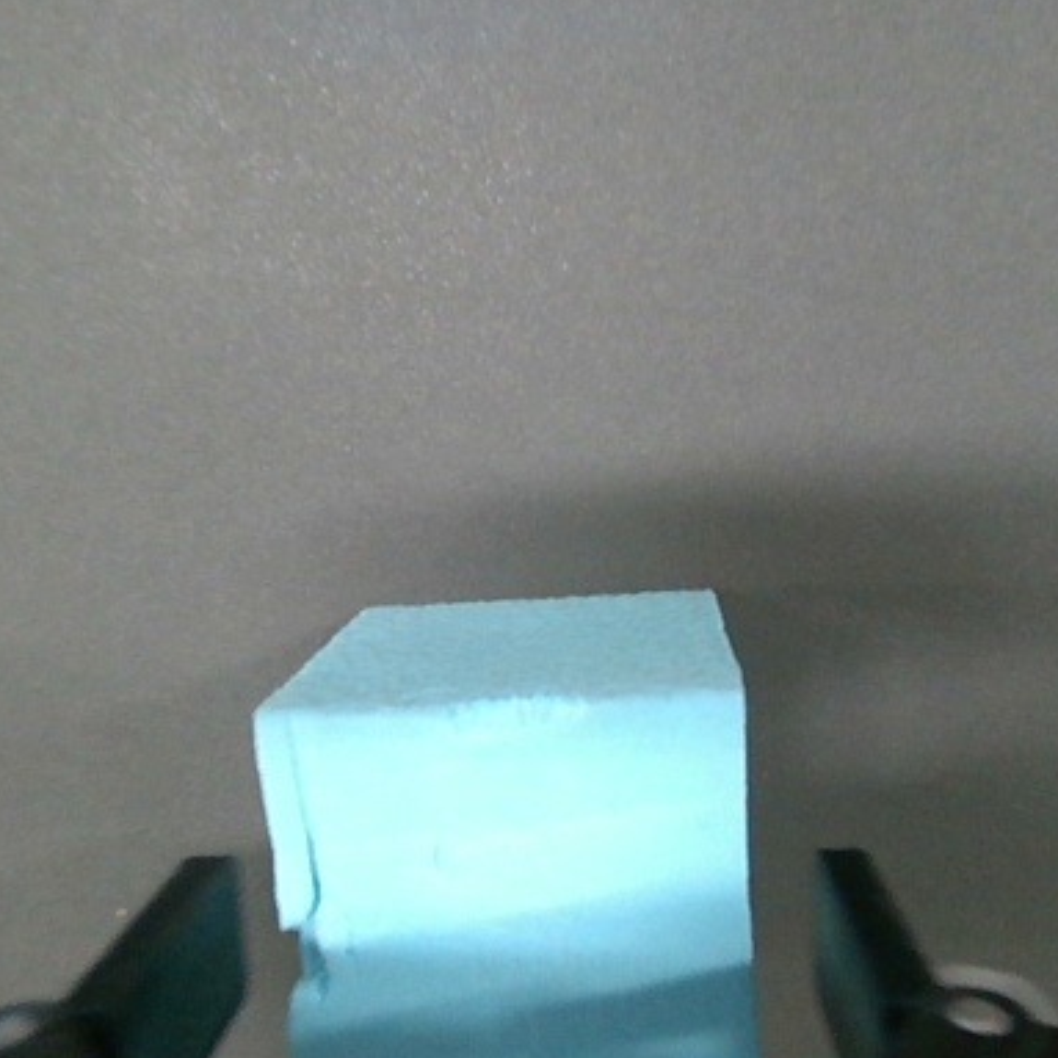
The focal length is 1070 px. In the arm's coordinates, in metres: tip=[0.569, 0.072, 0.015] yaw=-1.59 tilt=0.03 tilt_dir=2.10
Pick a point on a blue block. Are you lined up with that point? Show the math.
Blue block: at (501, 783)
Going straight down, the gripper lands at: (532, 930)
Error right in the picture ≈ 0.001 m
Error up in the picture ≈ 0.038 m
Picture right, in the arm's axes = (cos(yaw), sin(yaw)) = (cos(-1.59), sin(-1.59)) = (-0.019, -1.000)
Picture up, in the arm's axes = (-sin(yaw), cos(yaw)) = (1.000, -0.019)
Move = error right × picture right + error up × picture up = 0.001 × (-0.019, -1.000) + 0.038 × (1.000, -0.019) = (0.038, -0.002) m
Goal = tip + move = (0.569, 0.072) + (0.038, -0.002) = (0.607, 0.070) m
Distance to move = √(0.038² + (-0.002)²) = 0.038 m
Lined up (within 0.02 m)? 0.038 ≥ 0.02, so no
